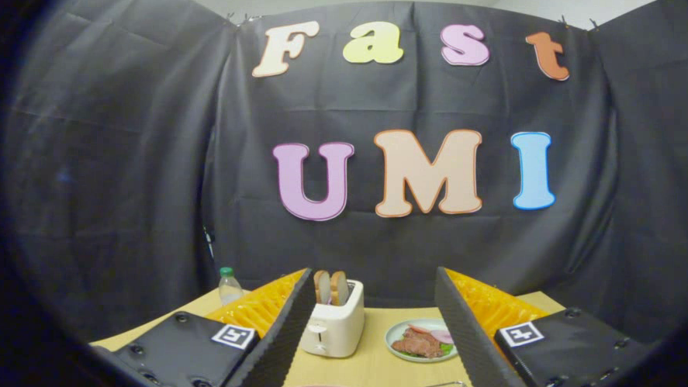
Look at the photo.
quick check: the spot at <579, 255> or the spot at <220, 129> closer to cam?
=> spot at <579, 255>
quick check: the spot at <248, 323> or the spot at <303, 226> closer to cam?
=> spot at <248, 323>
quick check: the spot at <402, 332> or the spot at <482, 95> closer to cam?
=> spot at <402, 332>
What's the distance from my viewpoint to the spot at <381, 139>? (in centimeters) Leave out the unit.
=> 78.5
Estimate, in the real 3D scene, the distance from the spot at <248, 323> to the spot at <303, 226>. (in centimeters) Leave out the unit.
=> 79.0
